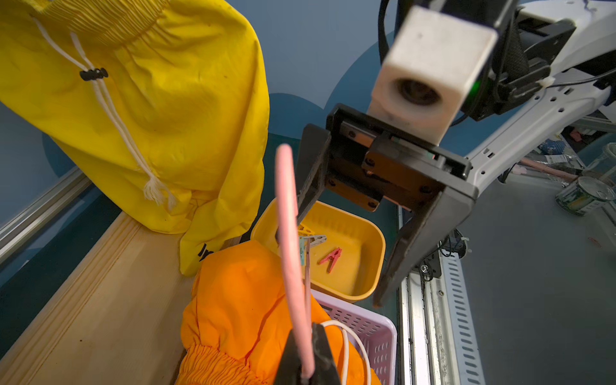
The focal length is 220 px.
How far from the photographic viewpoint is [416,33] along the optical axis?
0.246 feet

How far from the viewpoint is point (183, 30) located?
19.5 cm

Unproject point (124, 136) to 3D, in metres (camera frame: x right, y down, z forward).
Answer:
(-0.229, -0.087, 0.274)

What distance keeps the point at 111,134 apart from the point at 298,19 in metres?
0.460

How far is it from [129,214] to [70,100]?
0.206m

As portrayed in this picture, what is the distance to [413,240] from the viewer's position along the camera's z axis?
0.126 m

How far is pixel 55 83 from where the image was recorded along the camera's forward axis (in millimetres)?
259

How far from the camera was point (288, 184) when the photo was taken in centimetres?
6.6

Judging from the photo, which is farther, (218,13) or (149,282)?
(149,282)

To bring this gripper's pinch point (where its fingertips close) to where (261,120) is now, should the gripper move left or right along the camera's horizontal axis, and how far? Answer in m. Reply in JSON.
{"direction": "left", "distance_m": 0.048}

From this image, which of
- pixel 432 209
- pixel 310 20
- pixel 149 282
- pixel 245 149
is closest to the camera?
pixel 432 209

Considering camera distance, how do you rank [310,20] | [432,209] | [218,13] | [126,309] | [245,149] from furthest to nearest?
1. [310,20]
2. [126,309]
3. [245,149]
4. [218,13]
5. [432,209]

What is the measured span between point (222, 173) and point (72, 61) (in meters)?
0.178

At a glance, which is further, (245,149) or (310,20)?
(310,20)

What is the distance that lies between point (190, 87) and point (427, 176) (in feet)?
0.784

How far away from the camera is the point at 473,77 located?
7.3cm

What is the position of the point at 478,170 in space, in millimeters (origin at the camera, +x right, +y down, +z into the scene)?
(307, -63, 378)

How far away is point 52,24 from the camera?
19.1 cm

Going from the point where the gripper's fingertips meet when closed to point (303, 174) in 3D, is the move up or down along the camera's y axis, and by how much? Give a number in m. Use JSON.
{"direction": "up", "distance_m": 0.071}

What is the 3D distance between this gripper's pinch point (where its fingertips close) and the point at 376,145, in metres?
0.106

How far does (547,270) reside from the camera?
1.553 ft

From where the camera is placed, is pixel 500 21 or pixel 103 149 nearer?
pixel 500 21

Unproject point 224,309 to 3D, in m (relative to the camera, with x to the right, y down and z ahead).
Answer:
(-0.099, 0.116, 0.269)

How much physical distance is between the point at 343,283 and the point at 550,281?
1.485 feet

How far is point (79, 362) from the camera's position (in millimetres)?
320

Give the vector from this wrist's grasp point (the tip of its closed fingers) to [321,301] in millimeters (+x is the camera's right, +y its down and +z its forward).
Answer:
(27, 83, 239)

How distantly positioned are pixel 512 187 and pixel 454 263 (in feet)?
1.170
